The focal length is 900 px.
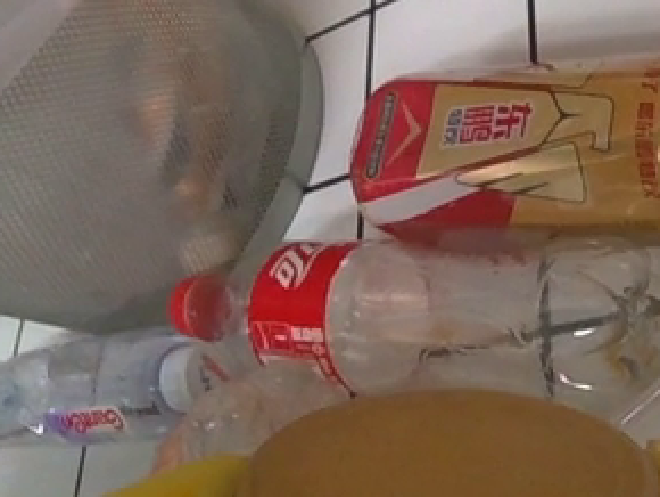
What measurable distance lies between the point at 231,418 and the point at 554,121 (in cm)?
15.7

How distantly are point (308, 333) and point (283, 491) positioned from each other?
0.886 feet

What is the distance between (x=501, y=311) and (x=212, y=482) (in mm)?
275

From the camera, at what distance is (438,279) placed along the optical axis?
0.348 metres

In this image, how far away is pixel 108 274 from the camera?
444mm

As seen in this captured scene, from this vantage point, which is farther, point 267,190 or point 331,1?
point 331,1

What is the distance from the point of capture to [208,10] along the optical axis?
1.444 feet

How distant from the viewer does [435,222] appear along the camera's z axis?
33.7 cm

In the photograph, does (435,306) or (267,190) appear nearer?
(435,306)

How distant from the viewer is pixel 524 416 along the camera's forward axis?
0.094m

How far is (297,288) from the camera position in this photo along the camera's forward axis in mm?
361

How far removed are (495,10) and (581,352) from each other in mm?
183

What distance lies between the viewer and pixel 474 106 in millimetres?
321

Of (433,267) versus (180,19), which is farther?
(180,19)

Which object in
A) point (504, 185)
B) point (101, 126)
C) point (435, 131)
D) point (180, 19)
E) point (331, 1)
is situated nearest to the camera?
point (504, 185)

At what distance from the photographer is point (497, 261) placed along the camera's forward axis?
0.338 meters

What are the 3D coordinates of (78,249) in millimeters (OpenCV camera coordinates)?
(-113, 0, 424)

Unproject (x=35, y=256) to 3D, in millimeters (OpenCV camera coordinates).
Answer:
(-130, 3, 419)

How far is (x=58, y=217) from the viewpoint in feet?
1.331

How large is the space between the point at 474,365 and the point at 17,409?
0.914 ft

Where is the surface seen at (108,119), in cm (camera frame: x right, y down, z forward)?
(-9.5, -5.6, 39.8)

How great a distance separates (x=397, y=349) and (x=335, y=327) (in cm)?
2.7

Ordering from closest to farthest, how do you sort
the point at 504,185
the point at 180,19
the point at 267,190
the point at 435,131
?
the point at 504,185 < the point at 435,131 < the point at 180,19 < the point at 267,190
